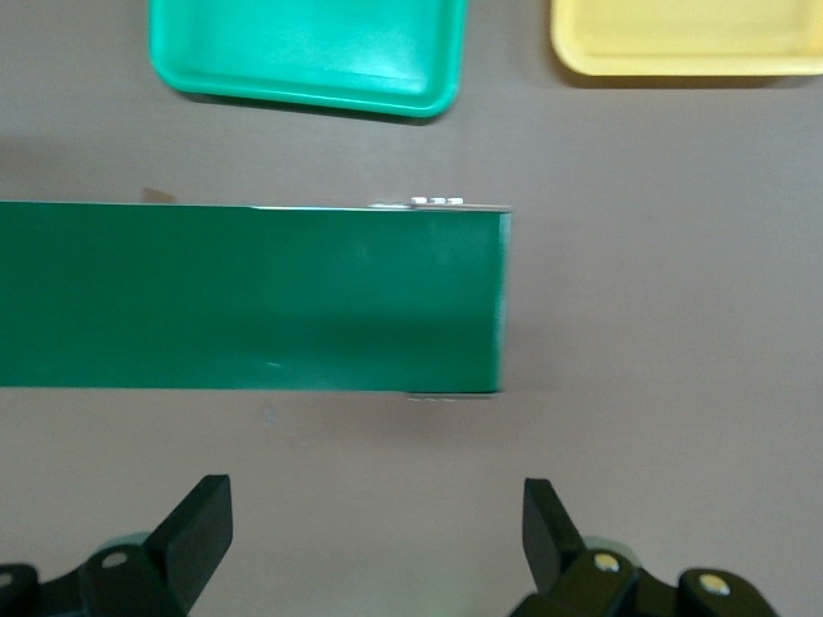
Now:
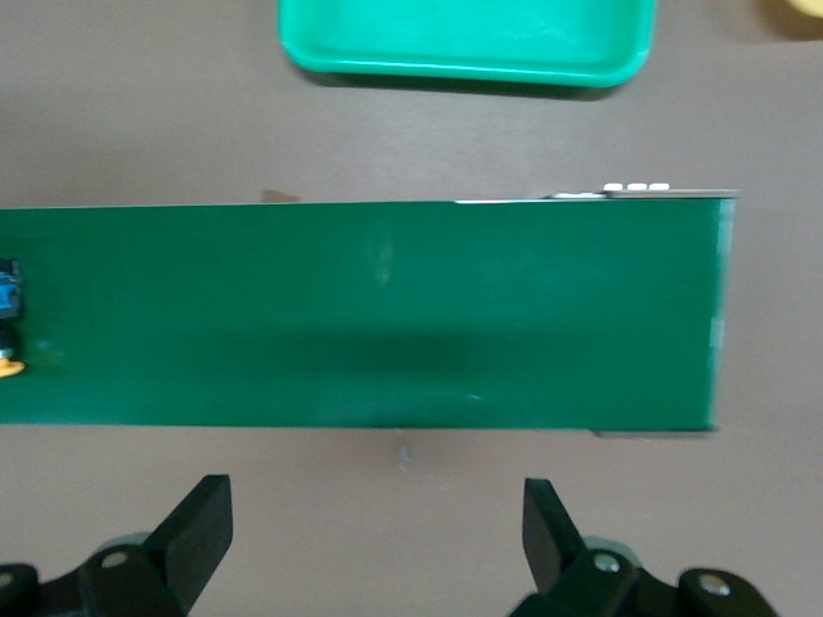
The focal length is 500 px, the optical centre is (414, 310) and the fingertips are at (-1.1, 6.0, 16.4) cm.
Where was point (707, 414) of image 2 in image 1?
[494, 380]
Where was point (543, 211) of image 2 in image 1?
[363, 218]
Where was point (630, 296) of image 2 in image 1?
[433, 287]
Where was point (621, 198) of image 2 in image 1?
[423, 209]
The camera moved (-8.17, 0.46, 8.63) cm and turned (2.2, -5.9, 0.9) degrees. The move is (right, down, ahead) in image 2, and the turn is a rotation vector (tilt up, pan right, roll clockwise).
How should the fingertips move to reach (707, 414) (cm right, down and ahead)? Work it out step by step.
Same point in image 1: (494, 380)
Lens distortion: small
With the camera's turn undone = (494, 380) rotated by (-2.2, 5.9, -0.9) degrees = (550, 400)
Disparity in x = 550 - 707 = -157 px
Pixels from centre = 550 - 414 = 136 px
Depth = (focal length × move right - pixels from centre × move ahead) / disparity = (500 × (-8.17) - 136 × 8.63) / (-157) = (-4085 - 1173.68) / (-157) = -5258.68 / (-157) = 33.5 cm
Right of the camera ≈ 19.9 cm
Down from the camera ≈ 7.0 cm
From the fingertips = (right, down, depth) - fingertips = (19.9, 7.0, 33.5) - (-1.1, 6.0, 16.4) = (21.0, 1.0, 17.1) cm
If I closed now, would that point be between the fingertips? no
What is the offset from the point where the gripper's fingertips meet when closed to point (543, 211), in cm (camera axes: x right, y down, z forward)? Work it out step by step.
Same point in image 1: (363, 218)
Lens distortion: small
With the camera's turn undone = (363, 218) rotated by (-2.2, 5.9, -0.9) degrees = (414, 239)
Disparity in x = 414 - 543 = -129 px
Pixels from centre = 414 - 414 = 0 px
Depth = (focal length × move right - pixels from centre × move ahead) / disparity = (500 × (-8.17) - 0 × 8.63) / (-129) = (-4085 - 0) / (-129) = -4085 / (-129) = 31.7 cm
Right of the camera = (x - centre x) × depth / focal length = (543 - 414) × 31.7 / 500 = 8.2 cm
Down from the camera = (y - centre y) × depth / focal length = (211 - 310) × 31.7 / 500 = -6.3 cm
From the fingertips = (right, down, depth) - fingertips = (8.2, -6.3, 31.7) - (-1.1, 6.0, 16.4) = (9.3, -12.3, 15.3) cm
If I closed now, would that point be between the fingertips? no
